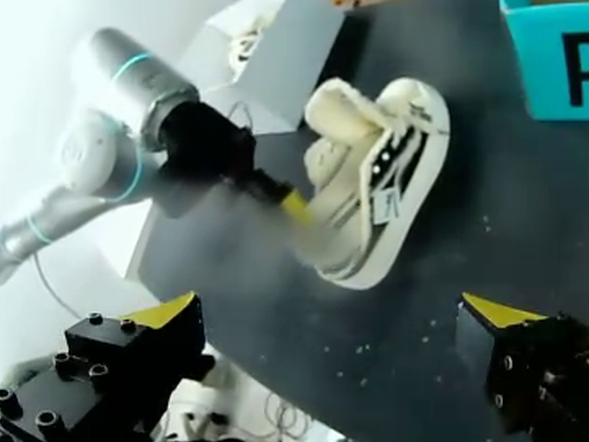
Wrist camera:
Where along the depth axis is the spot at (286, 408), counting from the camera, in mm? I'd say 1278 millimetres.
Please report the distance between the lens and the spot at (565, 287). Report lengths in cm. 23.3 centimetres or so.
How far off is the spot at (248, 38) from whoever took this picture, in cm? Estimated at 66.4 centimetres.
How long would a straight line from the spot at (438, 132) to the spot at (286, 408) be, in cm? That's roughly 129.3 centimetres.
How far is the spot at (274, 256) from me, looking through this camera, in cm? Maybe 49.5 centimetres.
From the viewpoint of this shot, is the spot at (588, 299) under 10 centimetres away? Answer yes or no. No.
